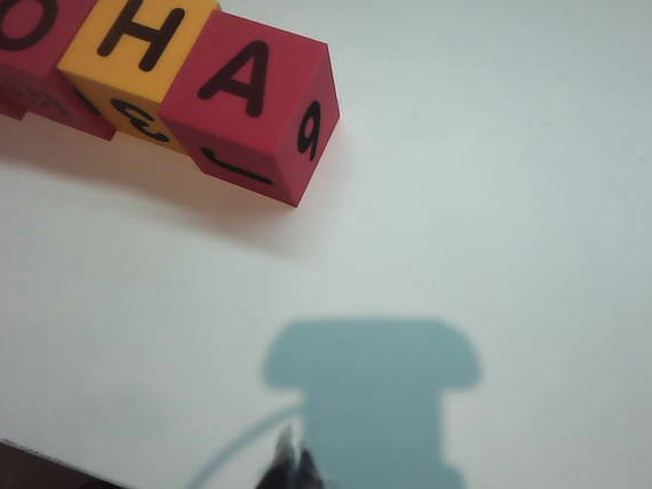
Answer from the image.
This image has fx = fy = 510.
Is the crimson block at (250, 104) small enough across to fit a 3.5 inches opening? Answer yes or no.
Yes.

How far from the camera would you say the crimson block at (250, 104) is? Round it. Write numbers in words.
Eight inches.

